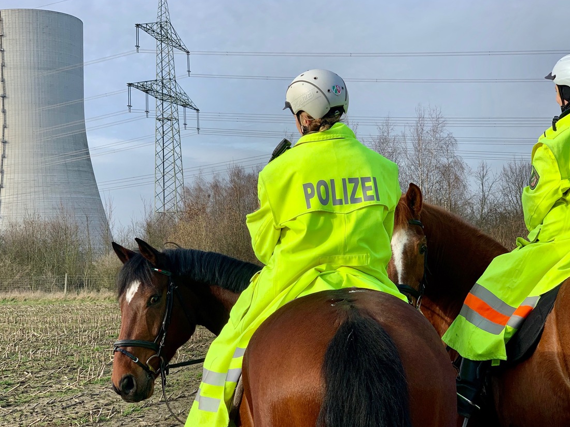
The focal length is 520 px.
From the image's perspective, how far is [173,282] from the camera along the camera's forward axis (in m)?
3.53

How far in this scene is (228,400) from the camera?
86.7 inches

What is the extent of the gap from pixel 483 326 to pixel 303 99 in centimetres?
152

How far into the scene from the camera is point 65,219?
3044 centimetres

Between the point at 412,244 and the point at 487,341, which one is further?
the point at 412,244

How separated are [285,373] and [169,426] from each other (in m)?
4.95

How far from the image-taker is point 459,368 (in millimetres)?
2837

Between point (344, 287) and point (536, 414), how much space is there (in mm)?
1197

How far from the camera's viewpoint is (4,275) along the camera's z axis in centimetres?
2823

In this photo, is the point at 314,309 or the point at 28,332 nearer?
the point at 314,309

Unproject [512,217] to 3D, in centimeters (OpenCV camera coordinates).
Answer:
(812, 14, 1842)

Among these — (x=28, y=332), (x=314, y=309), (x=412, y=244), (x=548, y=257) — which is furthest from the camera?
(x=28, y=332)

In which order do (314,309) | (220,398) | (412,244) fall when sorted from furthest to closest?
1. (412,244)
2. (220,398)
3. (314,309)

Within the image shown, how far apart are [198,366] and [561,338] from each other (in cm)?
805

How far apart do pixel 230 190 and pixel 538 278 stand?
20.7 meters

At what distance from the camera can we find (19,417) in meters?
6.14

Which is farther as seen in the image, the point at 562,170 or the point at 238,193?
the point at 238,193

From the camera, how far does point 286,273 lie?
223 cm

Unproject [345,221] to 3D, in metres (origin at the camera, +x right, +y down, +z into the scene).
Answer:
(0.26, 0.03, 2.20)

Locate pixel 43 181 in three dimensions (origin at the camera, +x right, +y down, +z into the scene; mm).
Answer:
(-13570, -1824, 29122)

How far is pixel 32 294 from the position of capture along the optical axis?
24440 mm

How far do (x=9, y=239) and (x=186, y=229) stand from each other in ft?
54.3

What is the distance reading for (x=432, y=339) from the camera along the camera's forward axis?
176 centimetres
